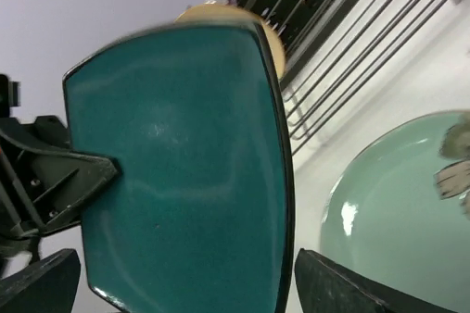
The separation between the fingertips and the pale green plate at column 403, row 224 measures 26.4 cm.
